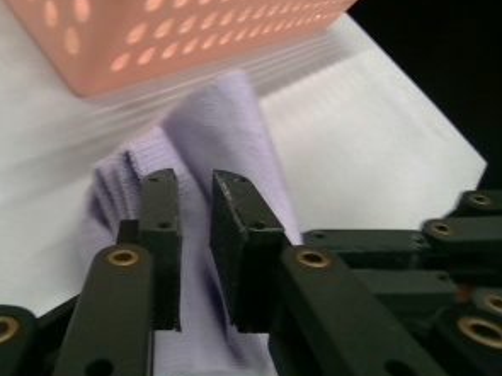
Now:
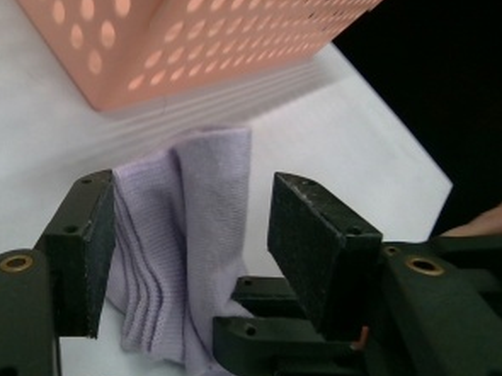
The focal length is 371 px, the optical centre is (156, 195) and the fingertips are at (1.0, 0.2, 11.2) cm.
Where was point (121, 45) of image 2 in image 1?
[98, 19]
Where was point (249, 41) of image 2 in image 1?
[250, 11]
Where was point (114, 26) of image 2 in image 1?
out of view
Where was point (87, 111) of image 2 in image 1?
[69, 98]
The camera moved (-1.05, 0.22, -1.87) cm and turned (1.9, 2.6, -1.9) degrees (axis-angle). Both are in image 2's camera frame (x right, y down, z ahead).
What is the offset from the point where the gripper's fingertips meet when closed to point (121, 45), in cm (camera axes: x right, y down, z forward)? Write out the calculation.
Match in image 1: (98, 19)
Lens distortion: small
Without the rotation = (98, 19) rotated by (-1.9, -2.6, 1.9) degrees = (87, 30)
Parallax in x = 87 − 121 = -34 px
Pixels from centre = 87 − 156 = -69 px
Depth = (focal length × move right − pixels from centre × move ahead) ÷ parallax = (371 × (-1.05) − (-69) × (-1.87)) ÷ (-34) = (-389.55 − 129.03) ÷ (-34) = -518.58 ÷ (-34) = 15.3 cm
Right of the camera = (x − centre x) × depth ÷ focal length = (121 − 156) × 15.3 ÷ 371 = -1.4 cm
Down from the camera = (y − centre y) × depth ÷ focal length = (45 − 195) × 15.3 ÷ 371 = -6.2 cm
From the fingertips = (right, down, depth) − fingertips = (-1.4, -6.2, 15.3) − (1.0, 0.2, 11.2) = (-2.4, -6.4, 4.1) cm
Would closing now pinch that exact spot? no
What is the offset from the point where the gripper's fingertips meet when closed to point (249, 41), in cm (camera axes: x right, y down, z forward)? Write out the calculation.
Match in image 1: (250, 11)
Lens distortion: small
Without the rotation = (250, 11) rotated by (-1.9, -2.6, 1.9) degrees = (237, 31)
Parallax in x = 237 − 249 = -12 px
Pixels from centre = 237 − 156 = 81 px
Depth = (focal length × move right − pixels from centre × move ahead) ÷ parallax = (371 × (-1.05) − 81 × (-1.87)) ÷ (-12) = (-389.55 − (-151.47)) ÷ (-12) = -238.08 ÷ (-12) = 19.8 cm
Right of the camera = (x − centre x) × depth ÷ focal length = (249 − 156) × 19.8 ÷ 371 = 5.0 cm
Down from the camera = (y − centre y) × depth ÷ focal length = (41 − 195) × 19.8 ÷ 371 = -8.2 cm
From the fingertips = (right, down, depth) − fingertips = (5.0, -8.2, 19.8) − (1.0, 0.2, 11.2) = (4.0, -8.4, 8.6) cm
Would closing now pinch that exact spot? no
